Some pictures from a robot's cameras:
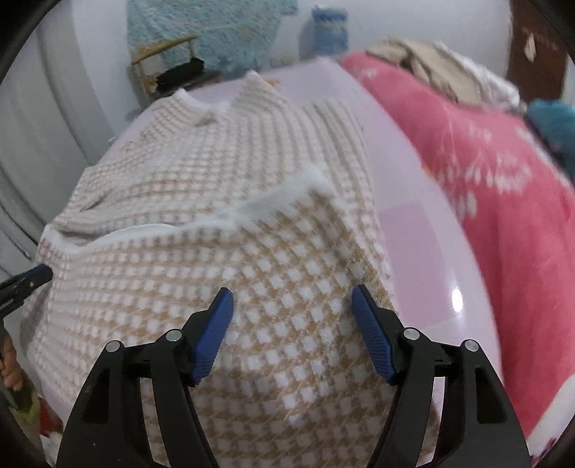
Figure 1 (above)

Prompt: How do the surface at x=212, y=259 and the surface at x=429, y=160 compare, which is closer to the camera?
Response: the surface at x=212, y=259

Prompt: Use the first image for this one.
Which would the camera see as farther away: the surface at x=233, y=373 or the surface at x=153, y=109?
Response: the surface at x=153, y=109

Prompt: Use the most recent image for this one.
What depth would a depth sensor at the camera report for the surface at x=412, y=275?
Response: 0.117 m

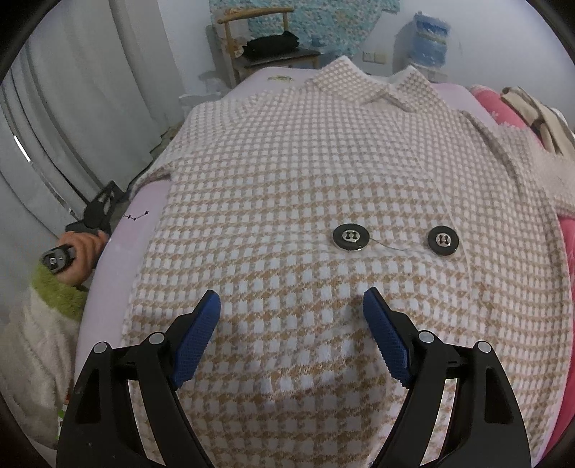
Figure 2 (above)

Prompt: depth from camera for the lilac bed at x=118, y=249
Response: 0.178 m

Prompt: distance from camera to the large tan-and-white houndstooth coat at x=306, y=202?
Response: 0.169 m

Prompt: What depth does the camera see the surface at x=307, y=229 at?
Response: 0.155 m

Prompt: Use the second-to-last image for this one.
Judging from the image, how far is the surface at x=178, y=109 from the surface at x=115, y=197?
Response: 0.183 m

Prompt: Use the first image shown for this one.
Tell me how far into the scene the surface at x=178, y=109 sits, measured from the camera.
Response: 0.257 m

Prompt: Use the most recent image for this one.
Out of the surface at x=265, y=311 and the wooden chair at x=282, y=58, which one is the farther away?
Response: the wooden chair at x=282, y=58

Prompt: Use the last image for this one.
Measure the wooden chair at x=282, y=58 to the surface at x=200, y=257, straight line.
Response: 0.988 m

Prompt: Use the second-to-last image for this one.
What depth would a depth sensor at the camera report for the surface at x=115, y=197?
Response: 0.156 m

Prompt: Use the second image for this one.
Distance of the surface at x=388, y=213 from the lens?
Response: 0.153 m

